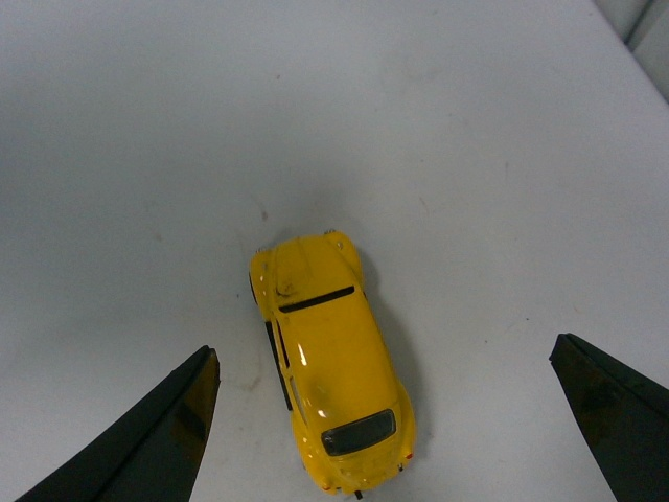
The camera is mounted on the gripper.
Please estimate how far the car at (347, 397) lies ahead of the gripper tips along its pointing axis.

31 mm

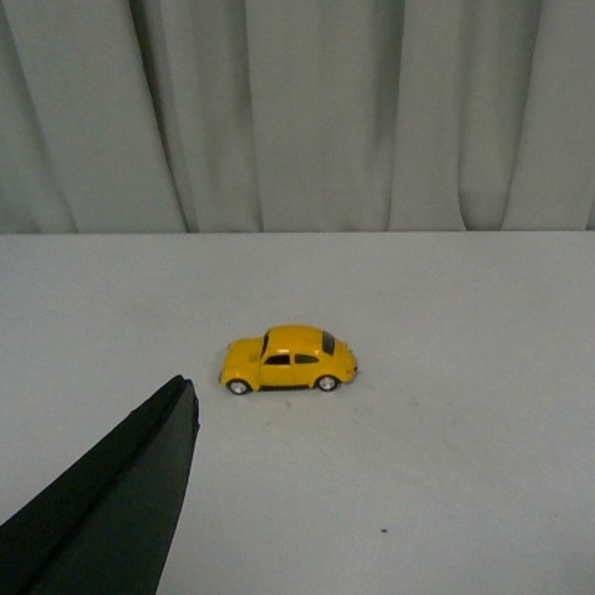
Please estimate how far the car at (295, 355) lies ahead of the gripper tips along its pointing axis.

252 mm

